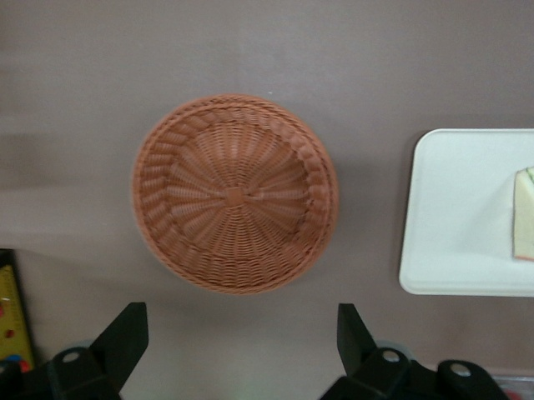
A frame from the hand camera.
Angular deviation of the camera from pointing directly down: 16°
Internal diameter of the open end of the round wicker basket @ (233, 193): 11 inches
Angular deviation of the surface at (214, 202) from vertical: 87°
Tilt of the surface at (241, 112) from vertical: 28°
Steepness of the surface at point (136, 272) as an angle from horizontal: 0°
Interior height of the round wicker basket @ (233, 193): 2 inches
